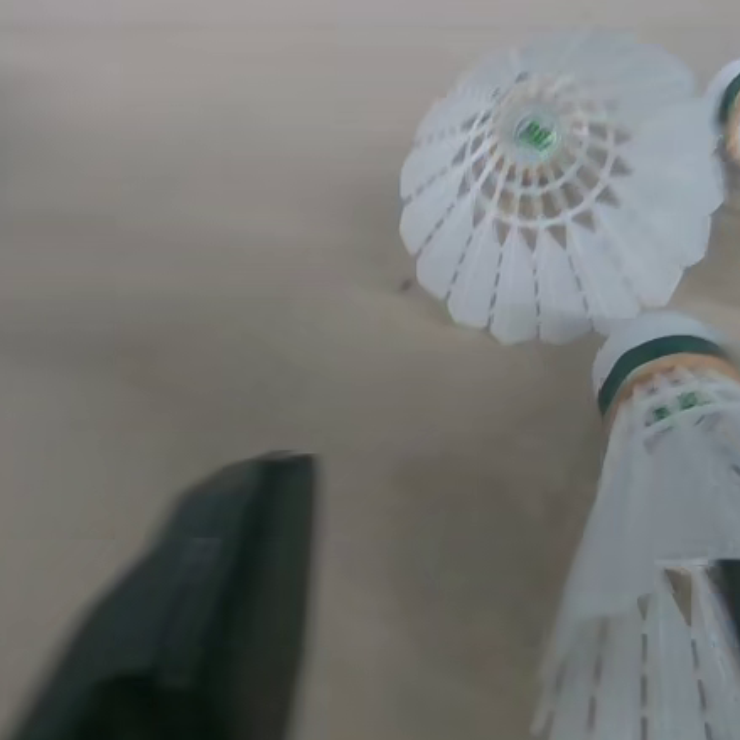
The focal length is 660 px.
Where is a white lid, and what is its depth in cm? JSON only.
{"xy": [646, 327], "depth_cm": 13.0}
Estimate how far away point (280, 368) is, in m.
0.15
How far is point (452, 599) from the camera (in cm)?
10.8
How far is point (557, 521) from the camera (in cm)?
11.9
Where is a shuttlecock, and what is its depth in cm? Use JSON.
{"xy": [563, 177], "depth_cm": 15.1}
